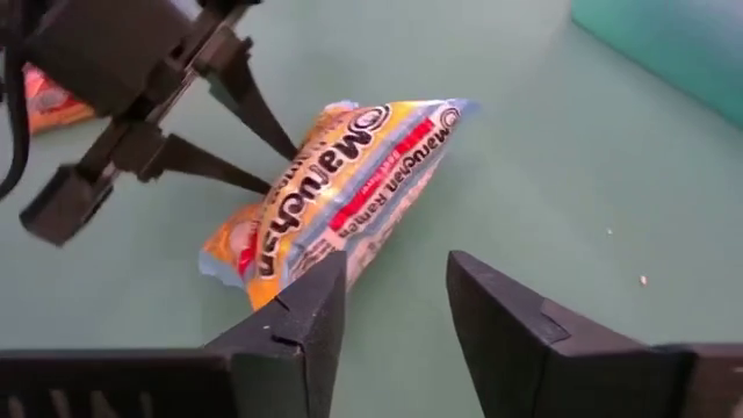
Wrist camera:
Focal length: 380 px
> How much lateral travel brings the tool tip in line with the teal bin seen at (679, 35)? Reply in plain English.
From here, 0.139 m right.
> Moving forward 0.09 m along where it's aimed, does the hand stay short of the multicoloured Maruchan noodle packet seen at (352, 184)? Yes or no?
No
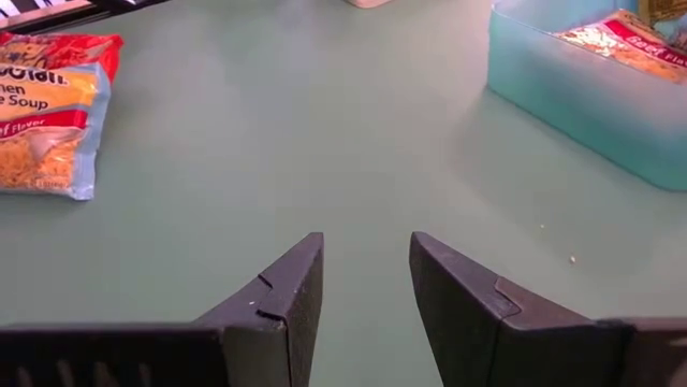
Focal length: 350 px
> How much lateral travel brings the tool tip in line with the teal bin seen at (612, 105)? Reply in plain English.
From here, 0.164 m right.
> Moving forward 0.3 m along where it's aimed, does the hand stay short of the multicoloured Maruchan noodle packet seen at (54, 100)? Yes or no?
No
